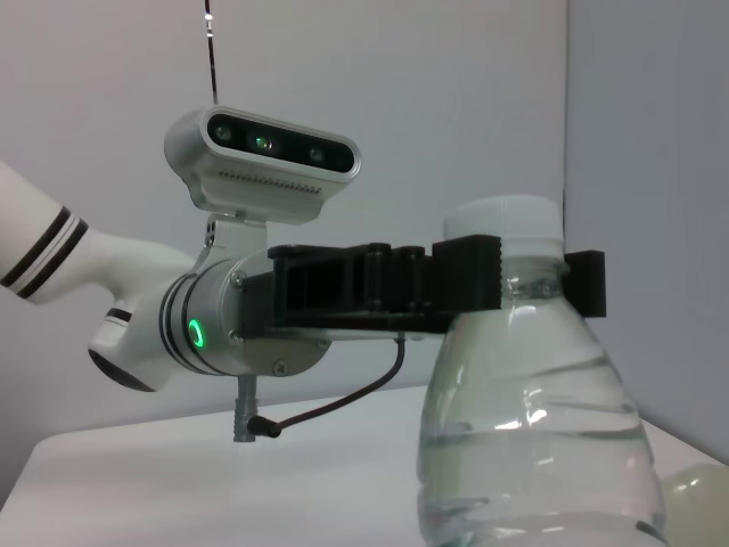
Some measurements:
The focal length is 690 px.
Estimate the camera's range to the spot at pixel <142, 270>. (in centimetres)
44 cm
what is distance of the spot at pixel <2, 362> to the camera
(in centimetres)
71 cm
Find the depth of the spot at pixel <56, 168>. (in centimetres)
69 cm
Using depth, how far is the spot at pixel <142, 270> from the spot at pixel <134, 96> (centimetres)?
32 cm
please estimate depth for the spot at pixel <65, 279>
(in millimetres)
437 mm
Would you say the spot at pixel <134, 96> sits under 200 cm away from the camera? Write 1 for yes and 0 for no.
1
